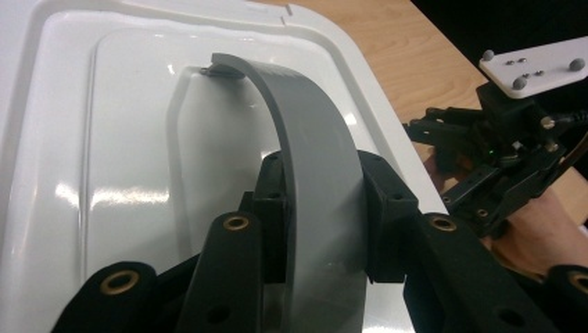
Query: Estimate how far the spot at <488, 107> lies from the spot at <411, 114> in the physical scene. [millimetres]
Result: 182 mm.
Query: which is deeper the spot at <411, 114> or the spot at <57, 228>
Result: The spot at <411, 114>.
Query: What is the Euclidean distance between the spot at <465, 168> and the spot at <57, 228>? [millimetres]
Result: 264 mm.
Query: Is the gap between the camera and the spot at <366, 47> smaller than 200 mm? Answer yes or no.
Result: No.
